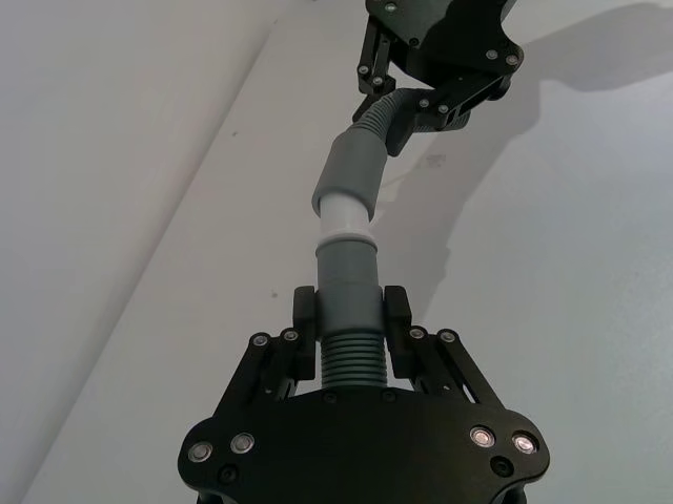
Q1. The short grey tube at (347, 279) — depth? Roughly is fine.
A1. 0.15m

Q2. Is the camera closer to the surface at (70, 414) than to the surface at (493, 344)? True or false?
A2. false

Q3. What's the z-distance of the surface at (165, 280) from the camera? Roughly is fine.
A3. 0.39m

